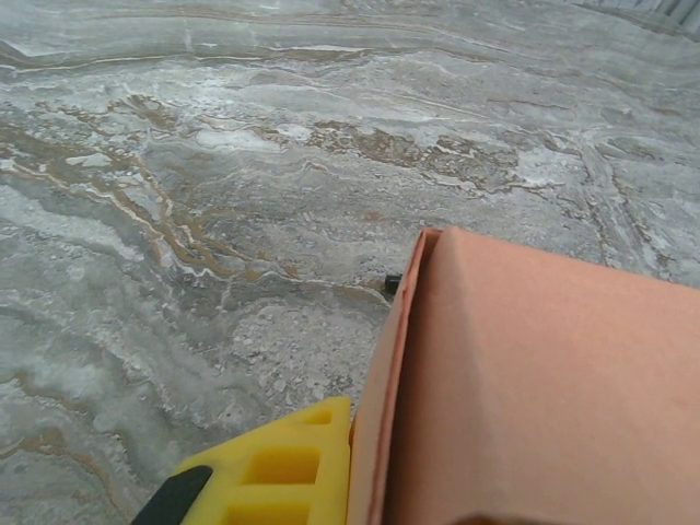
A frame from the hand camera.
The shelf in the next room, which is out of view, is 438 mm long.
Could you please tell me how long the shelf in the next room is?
438 mm
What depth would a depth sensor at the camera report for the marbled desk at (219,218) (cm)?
18 centimeters
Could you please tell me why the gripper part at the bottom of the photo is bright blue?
The gripper part at the bottom is actually yellow, not blue.
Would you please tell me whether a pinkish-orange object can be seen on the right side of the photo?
Yes, there is a pinkish-orange object on the right side.
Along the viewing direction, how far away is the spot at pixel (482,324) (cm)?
7 centimeters
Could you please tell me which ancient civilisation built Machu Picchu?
The Inca civilisation
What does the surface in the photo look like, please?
Grey, marble-patterned stone with brown veins
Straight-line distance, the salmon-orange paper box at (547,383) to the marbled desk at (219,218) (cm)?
15 centimeters
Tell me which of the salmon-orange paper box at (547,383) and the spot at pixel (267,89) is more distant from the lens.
the spot at pixel (267,89)
